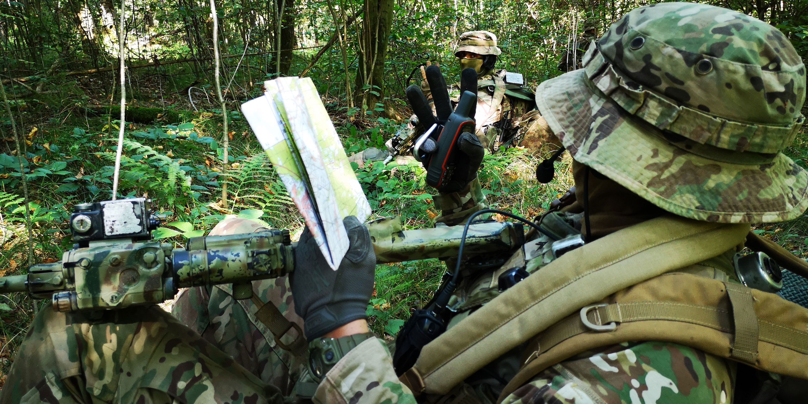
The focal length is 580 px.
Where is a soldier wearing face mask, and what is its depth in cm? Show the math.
Position in the image: (495, 92)
Edges: (473, 31), (515, 144)
Apparent size = sqrt((515 - 473)**2 + (144 - 31)**2) = 121 px
Real size ~ 66.8 cm
Depth = focal length * real size / apparent size = 580 * 66.8 / 121 = 320.2 cm
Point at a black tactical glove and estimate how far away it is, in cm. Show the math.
Position in the image: (435, 145)
Edges: (437, 66), (453, 191)
Apparent size = sqrt((453 - 437)**2 + (191 - 66)**2) = 126 px
Real size ~ 25.2 cm
Depth = focal length * real size / apparent size = 580 * 25.2 / 126 = 116.0 cm
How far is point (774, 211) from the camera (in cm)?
83.6
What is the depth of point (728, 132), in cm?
81.5
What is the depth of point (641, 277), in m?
0.81
